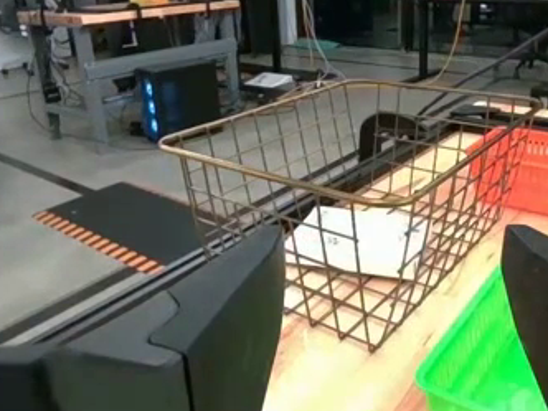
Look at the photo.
[INFO] the green basket near 481,339 left or right of hand: Right
[INFO] depth reading for the green basket near 481,339: 31.9 cm
[INFO] Image up/down needed from the tool axis for the green basket near 481,339: Down
